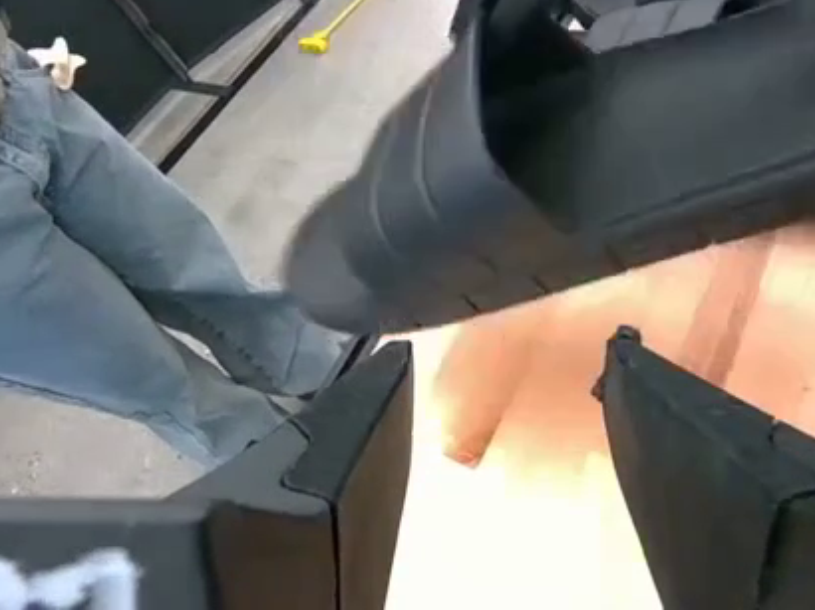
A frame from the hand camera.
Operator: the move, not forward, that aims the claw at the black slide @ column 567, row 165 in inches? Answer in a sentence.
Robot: It needs 1.3 in right and 0.2 in up.
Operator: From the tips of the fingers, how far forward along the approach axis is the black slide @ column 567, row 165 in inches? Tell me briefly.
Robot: 4.9 in ahead.
